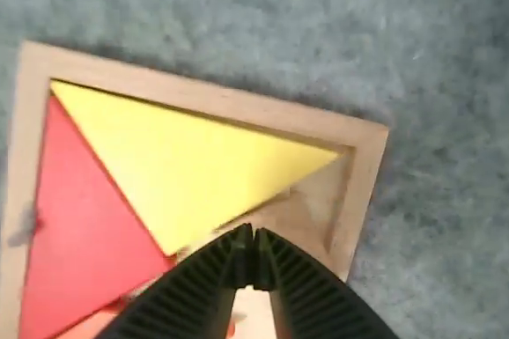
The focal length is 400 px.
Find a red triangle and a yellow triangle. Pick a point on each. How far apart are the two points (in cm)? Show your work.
Red triangle: at (92, 253), depth ≈ 14.1 cm
Yellow triangle: at (190, 173), depth ≈ 13.7 cm
Difference across the image ≈ 4.5 cm
Depth difference = 14.1 − 13.7 = 0.4 cm
Total distance = √(difference across the image² + depth difference²) = √(4.5² + 0.4²) = 4.5 cm
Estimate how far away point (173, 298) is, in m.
0.093
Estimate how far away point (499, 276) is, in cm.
15.2
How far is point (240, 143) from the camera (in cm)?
13.6
